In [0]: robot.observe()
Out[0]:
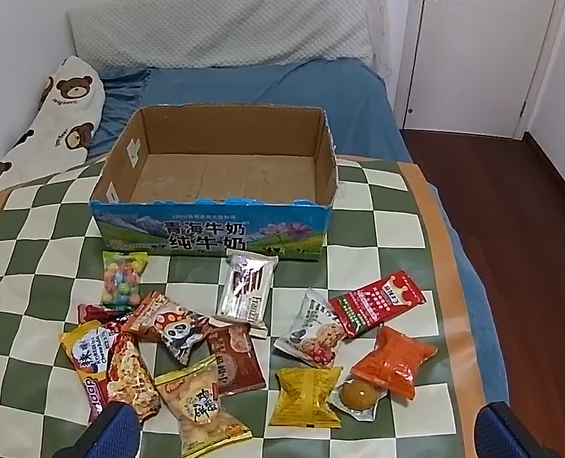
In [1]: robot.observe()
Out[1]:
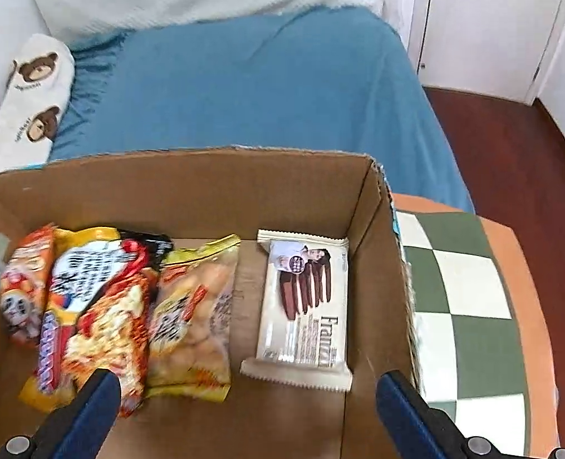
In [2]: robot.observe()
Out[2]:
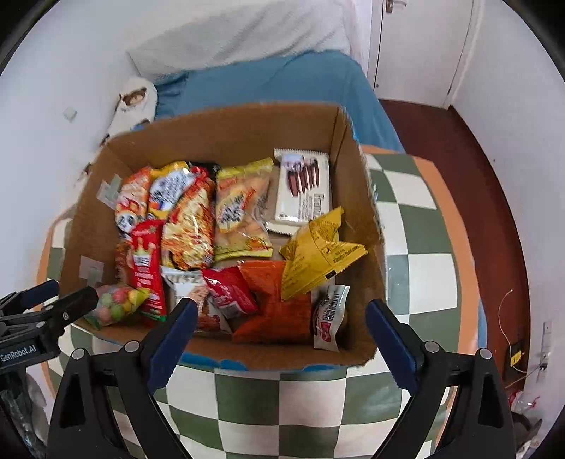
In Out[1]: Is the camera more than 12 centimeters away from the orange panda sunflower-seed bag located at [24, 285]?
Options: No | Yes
Yes
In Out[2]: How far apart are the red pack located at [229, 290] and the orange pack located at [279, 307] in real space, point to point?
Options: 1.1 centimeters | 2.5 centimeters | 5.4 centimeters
5.4 centimeters
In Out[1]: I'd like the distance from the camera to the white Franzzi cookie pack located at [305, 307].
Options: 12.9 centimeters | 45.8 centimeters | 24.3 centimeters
24.3 centimeters
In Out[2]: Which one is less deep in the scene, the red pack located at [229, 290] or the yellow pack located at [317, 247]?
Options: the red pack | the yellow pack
the yellow pack
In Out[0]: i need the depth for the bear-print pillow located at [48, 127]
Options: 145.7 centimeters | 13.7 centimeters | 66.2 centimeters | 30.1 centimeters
145.7 centimeters
